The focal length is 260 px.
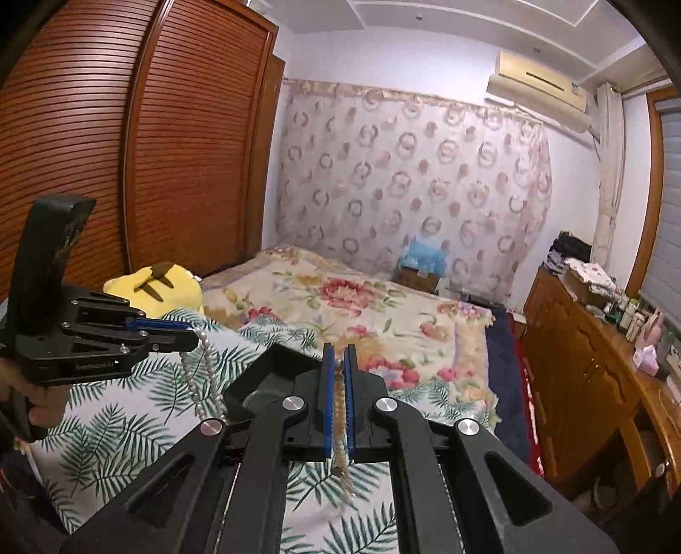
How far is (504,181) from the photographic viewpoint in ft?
5.230

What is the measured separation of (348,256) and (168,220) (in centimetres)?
160.0

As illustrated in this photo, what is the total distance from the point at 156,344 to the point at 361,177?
2097mm

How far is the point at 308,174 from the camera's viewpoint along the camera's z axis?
2.133 metres

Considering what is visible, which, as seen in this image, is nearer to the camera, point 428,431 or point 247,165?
point 428,431

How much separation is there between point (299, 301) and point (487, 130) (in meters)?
1.849

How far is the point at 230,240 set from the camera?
4.402ft

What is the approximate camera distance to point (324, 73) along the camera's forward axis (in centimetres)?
173.7

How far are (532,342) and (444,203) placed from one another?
1.278 meters

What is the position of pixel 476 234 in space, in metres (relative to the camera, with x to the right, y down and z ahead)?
(1.086, -0.418, 1.835)

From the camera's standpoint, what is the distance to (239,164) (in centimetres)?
119.7

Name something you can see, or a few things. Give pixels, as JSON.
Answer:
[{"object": "wooden wardrobe", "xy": [128, 149]}, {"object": "thin cream bead strand", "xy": [339, 426]}]

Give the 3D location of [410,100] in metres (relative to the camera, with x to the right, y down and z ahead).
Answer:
(0.558, -1.467, 1.623)

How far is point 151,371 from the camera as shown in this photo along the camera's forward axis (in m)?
0.342

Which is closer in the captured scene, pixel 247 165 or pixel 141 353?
pixel 141 353

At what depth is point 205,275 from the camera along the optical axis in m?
1.235

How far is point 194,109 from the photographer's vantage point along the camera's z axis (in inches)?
30.95

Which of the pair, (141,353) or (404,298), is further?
(404,298)
